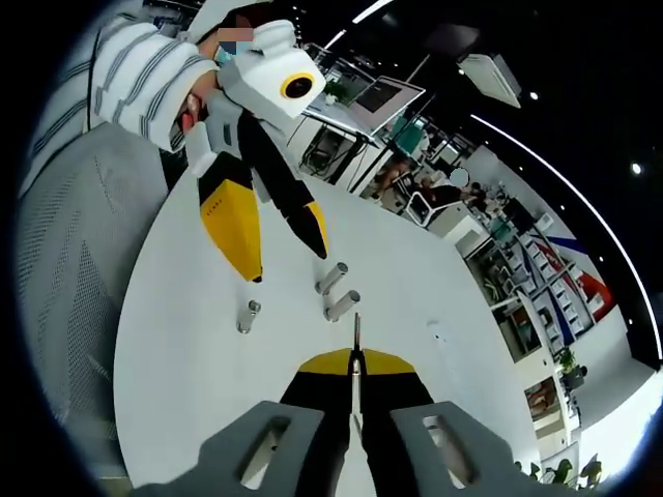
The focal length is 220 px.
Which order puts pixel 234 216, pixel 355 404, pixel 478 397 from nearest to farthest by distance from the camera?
pixel 234 216
pixel 355 404
pixel 478 397

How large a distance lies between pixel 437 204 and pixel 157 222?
7.811 feet

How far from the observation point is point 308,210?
18.3 cm

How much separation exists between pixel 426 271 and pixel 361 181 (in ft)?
5.063

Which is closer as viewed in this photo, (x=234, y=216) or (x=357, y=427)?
(x=234, y=216)

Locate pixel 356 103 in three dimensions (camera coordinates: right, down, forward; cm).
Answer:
(4.9, -61.6, 74.5)

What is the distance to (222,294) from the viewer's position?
251 mm

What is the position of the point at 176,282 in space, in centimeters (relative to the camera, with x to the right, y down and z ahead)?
(-21.3, 3.6, 21.7)

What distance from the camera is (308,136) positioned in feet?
5.117

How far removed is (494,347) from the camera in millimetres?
633

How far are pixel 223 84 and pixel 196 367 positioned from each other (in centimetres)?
26.4

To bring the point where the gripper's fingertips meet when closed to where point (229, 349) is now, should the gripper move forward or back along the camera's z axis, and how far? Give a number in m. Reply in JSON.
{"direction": "forward", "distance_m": 0.087}

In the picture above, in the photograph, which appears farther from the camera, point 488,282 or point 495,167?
point 495,167

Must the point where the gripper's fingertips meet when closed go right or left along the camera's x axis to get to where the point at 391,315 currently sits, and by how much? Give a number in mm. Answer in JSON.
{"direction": "right", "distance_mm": 88}

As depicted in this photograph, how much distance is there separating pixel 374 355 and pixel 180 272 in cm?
26.4

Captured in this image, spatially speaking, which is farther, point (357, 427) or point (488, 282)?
point (488, 282)

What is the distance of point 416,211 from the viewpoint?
91.69 inches

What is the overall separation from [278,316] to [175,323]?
14.0 centimetres

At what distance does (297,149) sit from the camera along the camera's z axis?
163.1cm

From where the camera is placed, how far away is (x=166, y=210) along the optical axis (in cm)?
26.2

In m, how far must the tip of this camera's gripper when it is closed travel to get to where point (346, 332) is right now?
0.214

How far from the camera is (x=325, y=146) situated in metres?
2.464

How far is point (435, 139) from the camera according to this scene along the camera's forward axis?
467.8 centimetres

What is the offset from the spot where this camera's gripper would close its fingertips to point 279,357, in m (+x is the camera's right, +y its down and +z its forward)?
(-0.086, 0.068, 0.118)

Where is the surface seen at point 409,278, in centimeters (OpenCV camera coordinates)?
(17.1, 6.4, 56.2)

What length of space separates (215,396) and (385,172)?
7.733 ft

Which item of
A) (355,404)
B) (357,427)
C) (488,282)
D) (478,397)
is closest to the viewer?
(357,427)
